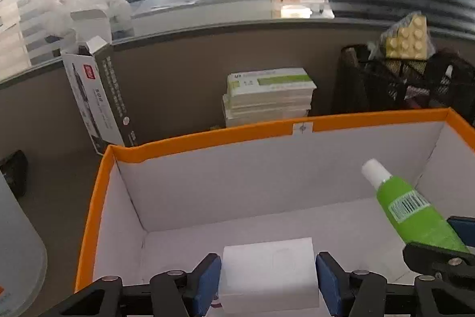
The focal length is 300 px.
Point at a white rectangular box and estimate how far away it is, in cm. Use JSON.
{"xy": [270, 279], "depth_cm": 13.3}
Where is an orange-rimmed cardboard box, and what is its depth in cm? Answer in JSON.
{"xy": [210, 144], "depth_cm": 20.4}
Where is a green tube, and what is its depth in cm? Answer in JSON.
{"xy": [411, 208], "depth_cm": 18.2}
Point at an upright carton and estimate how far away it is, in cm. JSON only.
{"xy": [103, 98], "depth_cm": 25.4}
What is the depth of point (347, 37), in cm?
33.1
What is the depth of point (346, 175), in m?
0.259
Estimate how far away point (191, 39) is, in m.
0.298
